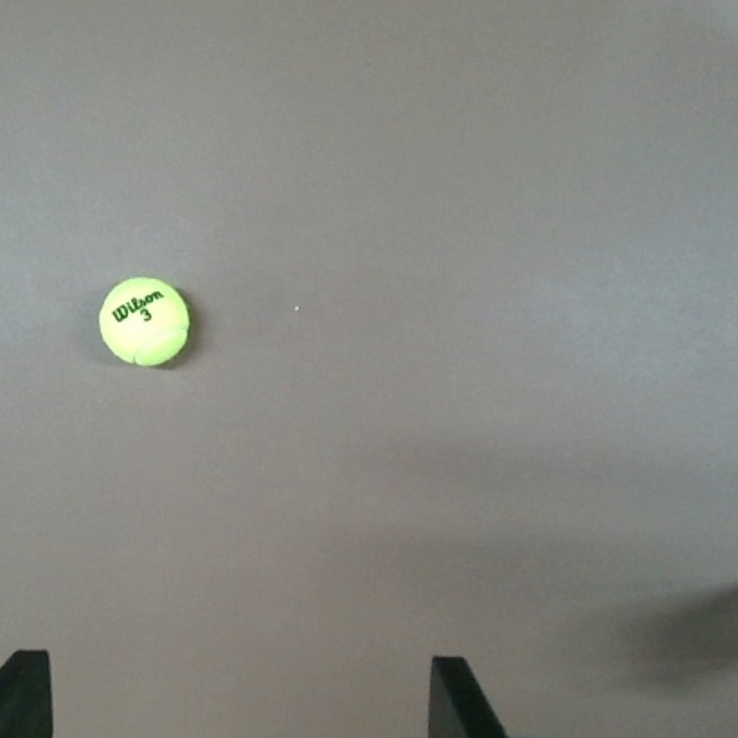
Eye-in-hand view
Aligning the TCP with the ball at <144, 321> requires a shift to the left.
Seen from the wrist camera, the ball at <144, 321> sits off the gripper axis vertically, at 0.116 metres up.
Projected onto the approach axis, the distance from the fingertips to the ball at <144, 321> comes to 0.367 metres.
